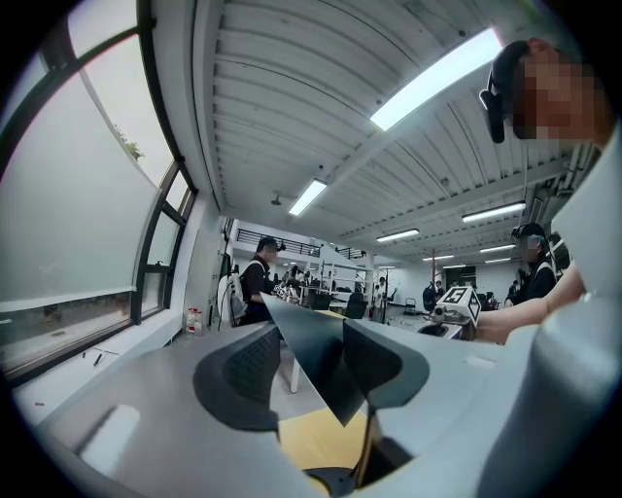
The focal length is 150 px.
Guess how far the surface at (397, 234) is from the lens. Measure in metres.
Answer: 3.279 m
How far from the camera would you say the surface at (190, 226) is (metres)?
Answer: 2.207 m
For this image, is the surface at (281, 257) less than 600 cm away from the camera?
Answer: yes
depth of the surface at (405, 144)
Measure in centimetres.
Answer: 137.3 cm
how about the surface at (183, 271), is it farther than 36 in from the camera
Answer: yes
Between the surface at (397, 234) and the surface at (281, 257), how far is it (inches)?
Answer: 136.4 in
